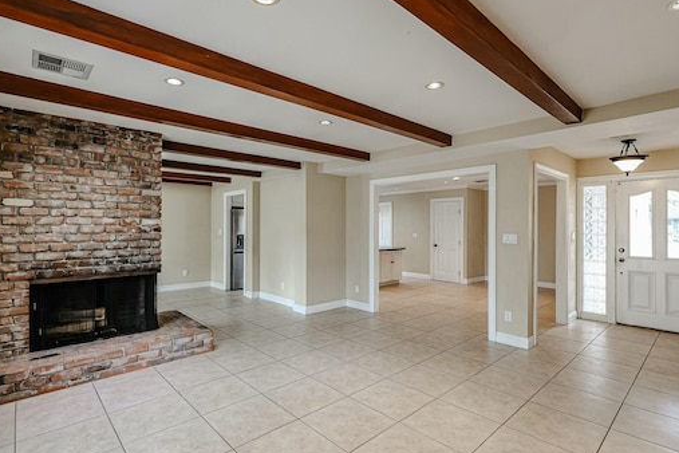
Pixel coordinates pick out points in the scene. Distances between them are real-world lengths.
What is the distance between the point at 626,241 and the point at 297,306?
5111 mm

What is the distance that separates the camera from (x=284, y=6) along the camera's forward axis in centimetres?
180

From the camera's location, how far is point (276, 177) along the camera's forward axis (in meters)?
6.68

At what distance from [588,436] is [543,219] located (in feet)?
22.4

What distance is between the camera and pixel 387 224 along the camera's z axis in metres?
11.1

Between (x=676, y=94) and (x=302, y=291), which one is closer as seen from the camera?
(x=676, y=94)

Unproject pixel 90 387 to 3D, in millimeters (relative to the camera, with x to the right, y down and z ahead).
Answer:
(-2284, 1476, 3157)

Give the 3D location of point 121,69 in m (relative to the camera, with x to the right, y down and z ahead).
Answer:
(-1.56, -1.12, 2.48)

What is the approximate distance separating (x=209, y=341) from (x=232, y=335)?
0.66 meters

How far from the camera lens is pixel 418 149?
475 cm

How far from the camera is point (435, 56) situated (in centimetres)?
239

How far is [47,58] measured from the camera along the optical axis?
232cm

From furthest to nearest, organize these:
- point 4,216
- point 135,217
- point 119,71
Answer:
point 135,217 → point 4,216 → point 119,71

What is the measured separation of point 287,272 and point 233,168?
214 cm

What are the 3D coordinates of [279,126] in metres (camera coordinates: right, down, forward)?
(-0.68, -1.11, 3.94)

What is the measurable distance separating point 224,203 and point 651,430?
24.6 ft

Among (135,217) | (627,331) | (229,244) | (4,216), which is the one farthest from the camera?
(229,244)

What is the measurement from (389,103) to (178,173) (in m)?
5.22

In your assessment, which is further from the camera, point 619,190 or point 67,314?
point 619,190

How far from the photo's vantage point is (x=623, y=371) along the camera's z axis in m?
3.73

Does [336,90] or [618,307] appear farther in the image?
[618,307]

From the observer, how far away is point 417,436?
2.52 metres

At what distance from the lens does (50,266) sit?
3415 millimetres
